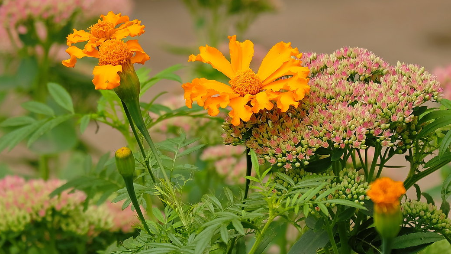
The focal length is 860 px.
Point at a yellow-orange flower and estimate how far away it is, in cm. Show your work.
Pixel: (249, 83)
Edges: (182, 86), (308, 74)
Span in the image = √((308 − 182)² + (86 − 74)²) = 127 px
Physical span ≈ 4.4 cm
Distance = focal length × physical span ÷ span in the image = 860 × 4.4 ÷ 127 = 29.8 cm
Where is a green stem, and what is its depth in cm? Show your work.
Pixel: (145, 134)
Edges: (130, 101), (170, 187)
Span in the image = √((170 − 130)² + (187 − 101)²) = 95 px
Physical span ≈ 3.2 cm
Distance = focal length × physical span ÷ span in the image = 860 × 3.2 ÷ 95 = 29.0 cm
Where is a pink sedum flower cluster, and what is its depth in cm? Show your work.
Pixel: (341, 110)
Edges: (225, 143), (436, 79)
Span in the image = √((436 − 225)² + (143 − 79)²) = 220 px
Physical span ≈ 7.7 cm
Distance = focal length × physical span ÷ span in the image = 860 × 7.7 ÷ 220 = 30.1 cm
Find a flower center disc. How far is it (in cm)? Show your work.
Pixel: (114, 53)
Edges: (99, 53), (133, 52)
Span in the image = √((133 − 99)² + (53 − 52)²) = 34 px
Physical span ≈ 1.2 cm
Distance = focal length × physical span ÷ span in the image = 860 × 1.2 ÷ 34 = 30.4 cm
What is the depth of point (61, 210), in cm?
41.0
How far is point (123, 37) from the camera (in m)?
0.301
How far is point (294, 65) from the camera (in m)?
0.302
